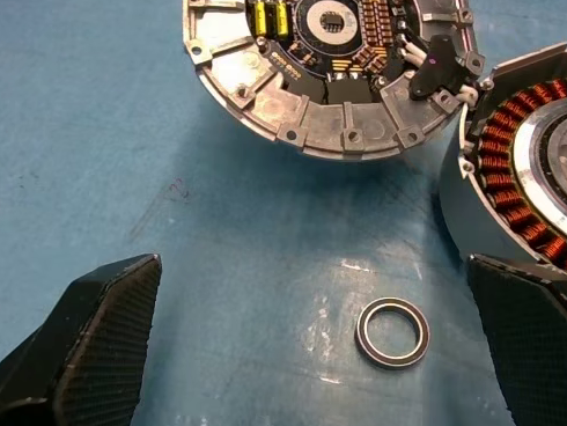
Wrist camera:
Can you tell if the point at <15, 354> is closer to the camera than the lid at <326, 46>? yes
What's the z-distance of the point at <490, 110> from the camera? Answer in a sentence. As far as I can tell, the point at <490, 110> is 6.0 inches from the camera.
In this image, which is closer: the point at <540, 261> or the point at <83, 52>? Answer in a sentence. Between the point at <540, 261> and the point at <83, 52>, the one that comes first in depth is the point at <540, 261>.
